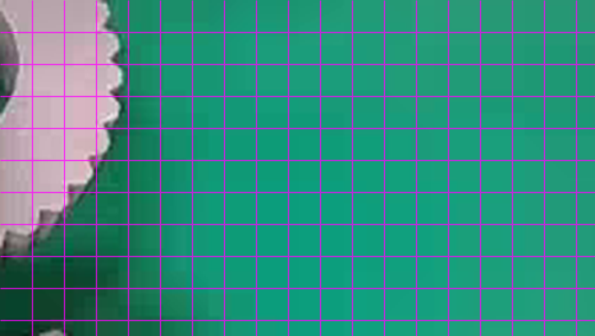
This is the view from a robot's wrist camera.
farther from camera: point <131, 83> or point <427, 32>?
point <427, 32>
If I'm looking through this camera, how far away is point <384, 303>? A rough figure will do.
252 millimetres
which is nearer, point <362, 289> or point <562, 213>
point <362, 289>
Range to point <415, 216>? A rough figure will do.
270 millimetres
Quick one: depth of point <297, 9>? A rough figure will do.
269 millimetres
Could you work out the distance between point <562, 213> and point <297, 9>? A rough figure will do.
161 millimetres
